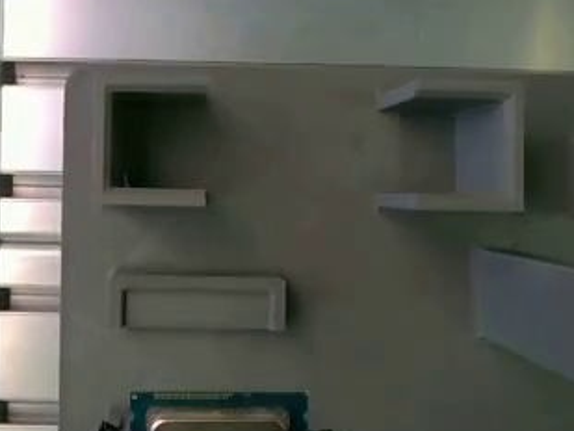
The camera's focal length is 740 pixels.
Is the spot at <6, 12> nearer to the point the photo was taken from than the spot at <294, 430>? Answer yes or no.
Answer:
no
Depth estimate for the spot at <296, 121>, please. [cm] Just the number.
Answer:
25.5
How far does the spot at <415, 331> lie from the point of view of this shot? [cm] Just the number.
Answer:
26.5
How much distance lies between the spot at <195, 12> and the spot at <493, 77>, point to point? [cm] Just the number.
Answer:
10.7
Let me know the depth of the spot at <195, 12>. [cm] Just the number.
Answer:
25.3
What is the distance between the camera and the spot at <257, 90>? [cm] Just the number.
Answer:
25.3
